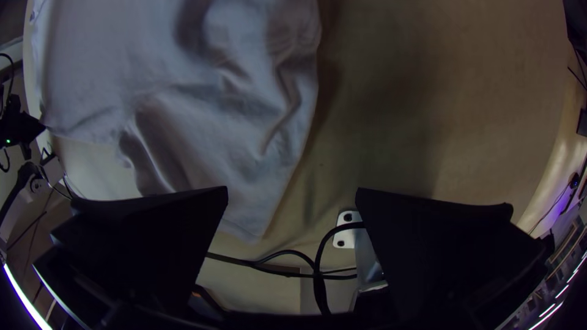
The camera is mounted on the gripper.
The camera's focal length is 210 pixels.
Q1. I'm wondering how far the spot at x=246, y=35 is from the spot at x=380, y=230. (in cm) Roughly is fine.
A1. ~12 cm.

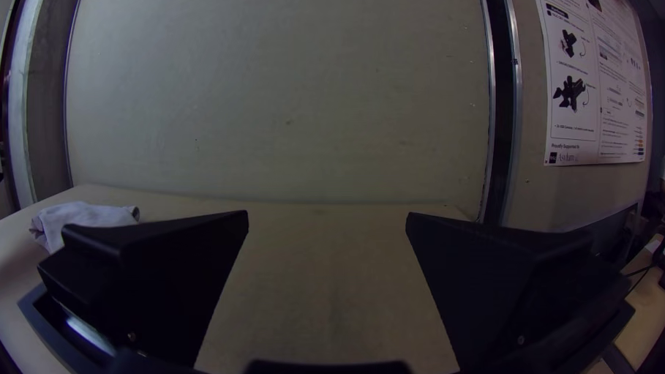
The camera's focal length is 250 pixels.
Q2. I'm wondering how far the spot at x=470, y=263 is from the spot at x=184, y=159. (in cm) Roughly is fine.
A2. ~67 cm.

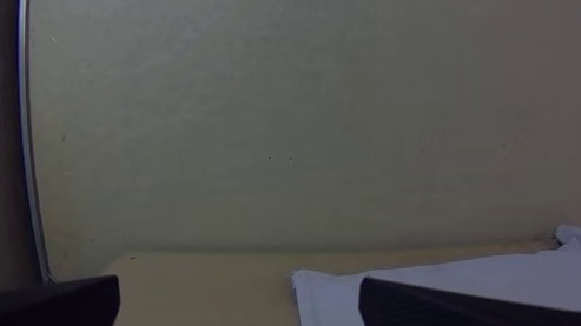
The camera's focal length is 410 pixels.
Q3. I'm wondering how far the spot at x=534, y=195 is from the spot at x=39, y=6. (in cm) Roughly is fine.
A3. ~85 cm.

